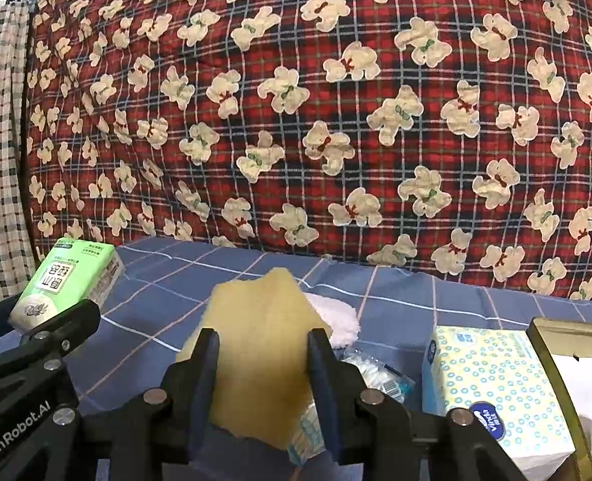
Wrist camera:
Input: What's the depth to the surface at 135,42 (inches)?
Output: 17.2 in.
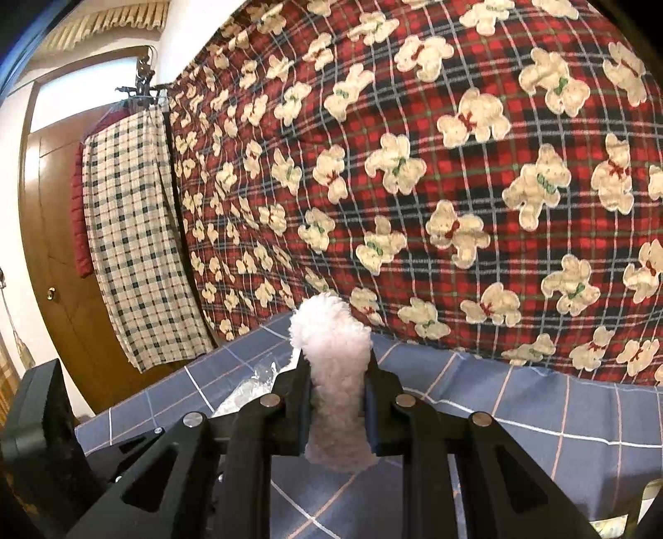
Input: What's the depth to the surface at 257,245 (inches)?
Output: 22.6 in.
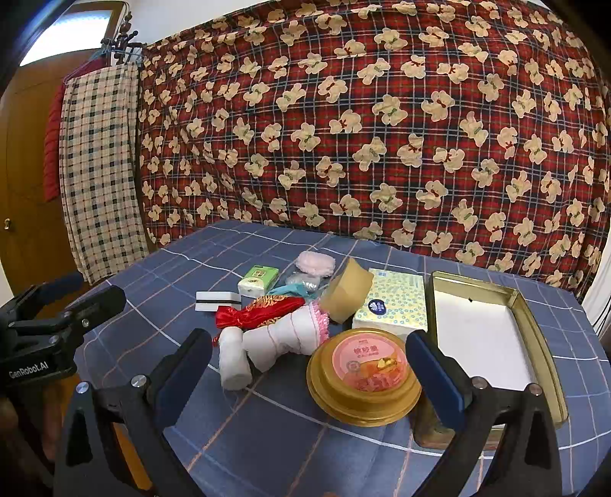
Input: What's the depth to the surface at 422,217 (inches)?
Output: 19.8 in.
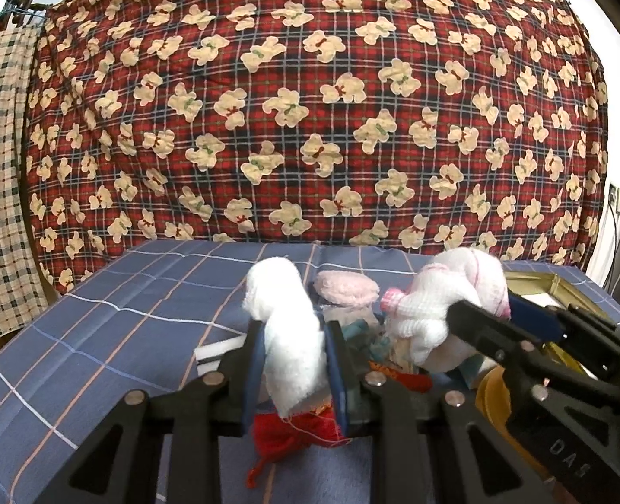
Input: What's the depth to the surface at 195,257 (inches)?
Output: 17.1 in.
